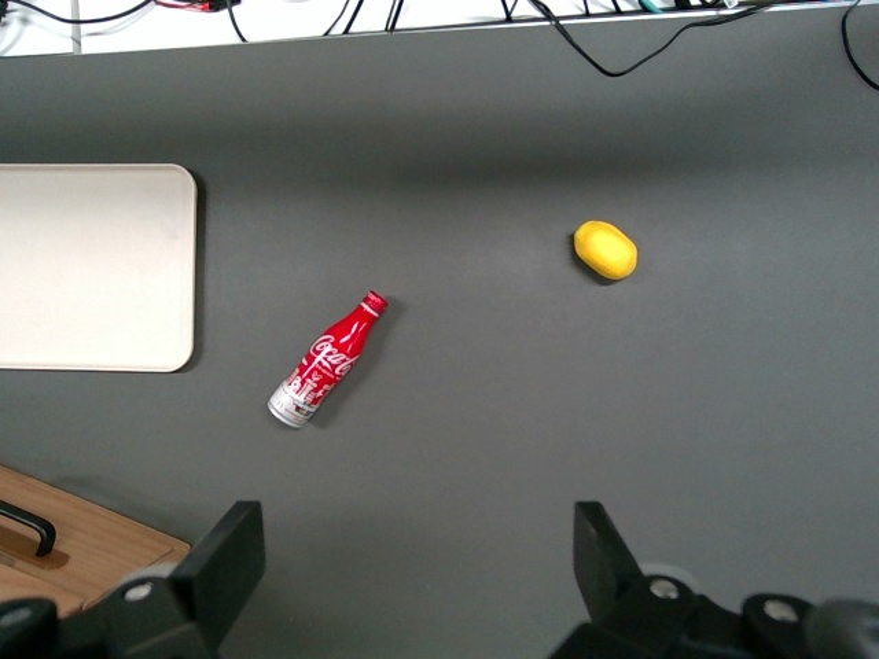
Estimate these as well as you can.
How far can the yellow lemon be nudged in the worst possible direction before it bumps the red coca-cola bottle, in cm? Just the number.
24.3
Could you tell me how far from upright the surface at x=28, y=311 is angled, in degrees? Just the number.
90
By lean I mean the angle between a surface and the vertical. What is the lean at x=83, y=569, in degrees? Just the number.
1
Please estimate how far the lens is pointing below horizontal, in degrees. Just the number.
87
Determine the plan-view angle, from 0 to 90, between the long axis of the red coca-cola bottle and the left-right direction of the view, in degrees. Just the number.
50
